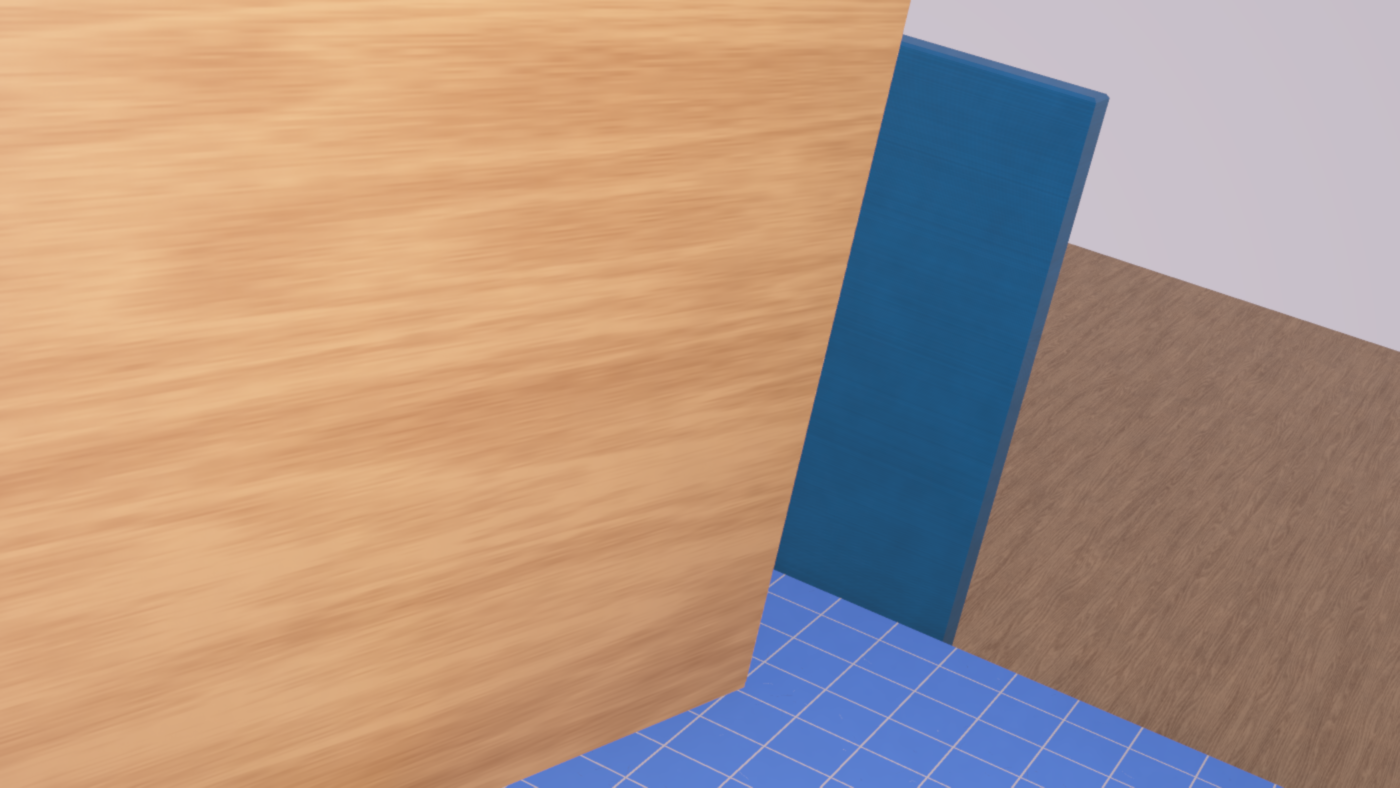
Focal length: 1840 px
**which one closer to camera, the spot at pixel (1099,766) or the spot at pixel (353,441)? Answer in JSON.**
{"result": "spot at pixel (353,441)"}

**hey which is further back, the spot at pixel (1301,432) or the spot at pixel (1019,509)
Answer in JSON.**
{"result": "spot at pixel (1301,432)"}

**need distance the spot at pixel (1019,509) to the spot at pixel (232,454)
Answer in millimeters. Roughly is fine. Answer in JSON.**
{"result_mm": 2898}

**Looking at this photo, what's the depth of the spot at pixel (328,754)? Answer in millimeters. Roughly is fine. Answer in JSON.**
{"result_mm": 847}

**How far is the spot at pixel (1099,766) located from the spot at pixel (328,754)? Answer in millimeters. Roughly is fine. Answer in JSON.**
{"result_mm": 485}

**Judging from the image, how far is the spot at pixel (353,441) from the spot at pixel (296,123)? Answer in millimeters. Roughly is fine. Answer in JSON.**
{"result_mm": 150}

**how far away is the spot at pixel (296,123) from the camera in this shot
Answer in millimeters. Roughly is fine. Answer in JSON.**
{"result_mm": 691}

